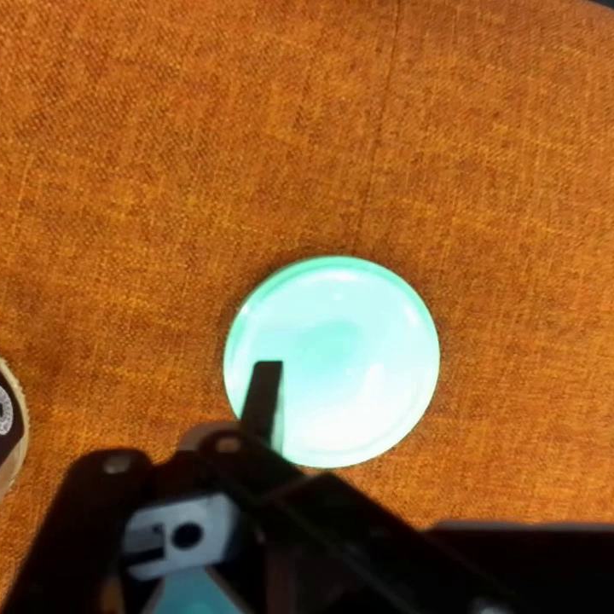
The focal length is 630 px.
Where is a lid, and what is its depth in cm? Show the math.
Location: (333, 318)
Edge pixels: (254, 290), (412, 427)
Size in pixels = sqrt((412 - 254)**2 + (427 - 290)**2) = 209 px
Physical size ~ 8.5 cm
Depth = focal length * physical size / size in pixels = 630 * 8.5 / 209 = 25.6 cm
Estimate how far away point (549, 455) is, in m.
0.281
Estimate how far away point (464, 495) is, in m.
0.279
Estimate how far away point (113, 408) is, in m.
0.246
